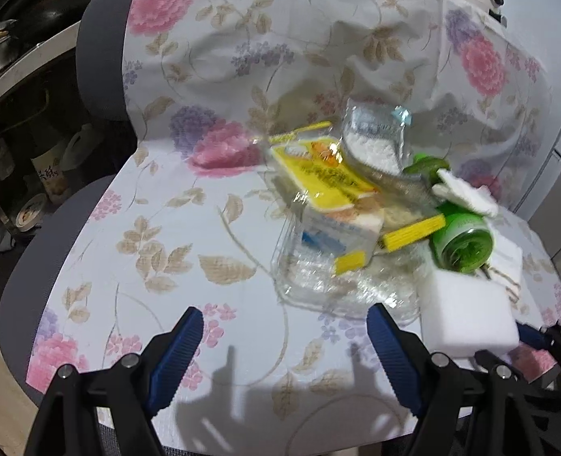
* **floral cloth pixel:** (143, 224)
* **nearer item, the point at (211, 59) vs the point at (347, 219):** the point at (347, 219)
